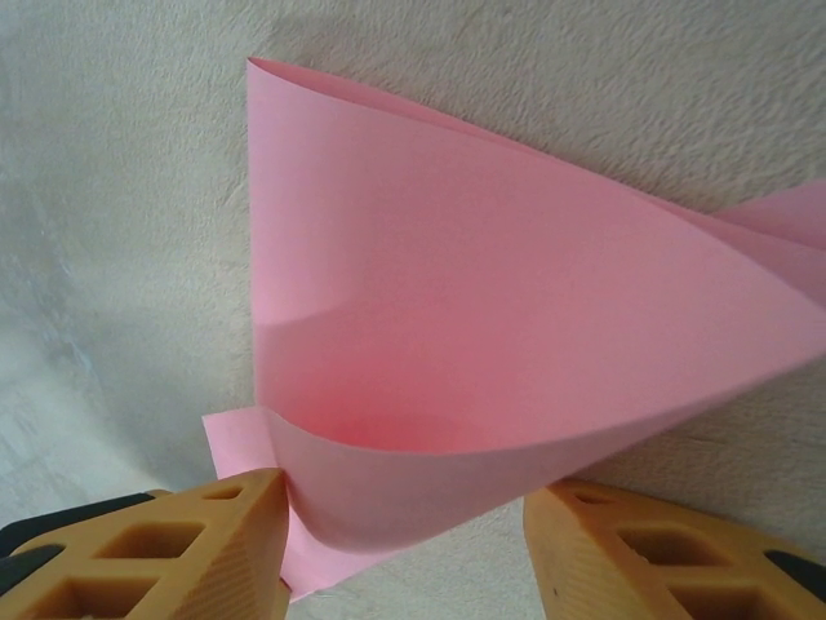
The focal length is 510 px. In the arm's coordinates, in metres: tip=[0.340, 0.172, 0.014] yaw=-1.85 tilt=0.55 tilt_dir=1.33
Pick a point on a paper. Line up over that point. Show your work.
Paper: pixel (483, 315)
Where the gripper would land: (416, 487)
Offset right in the image ≈ 0.010 m
Offset up in the image ≈ 0.037 m
Image right, in the arm's axes = (cos(yaw), sin(yaw)) = (cos(-1.85), sin(-1.85)) = (-0.276, -0.961)
Image up, in the arm's axes = (-sin(yaw), cos(yaw)) = (0.961, -0.276)
Move = offset right · image right + offset up · image up = 0.010 · (-0.276, -0.961) + 0.037 · (0.961, -0.276) = (0.033, -0.020) m
New position = tip + move = (0.340, 0.172) + (0.033, -0.020) = (0.373, 0.152) m
Distance to move = √(0.033² + (-0.020)²) = 0.039 m
Lined up before the move (within 0.02 m)? 0.039 ≥ 0.02, so no
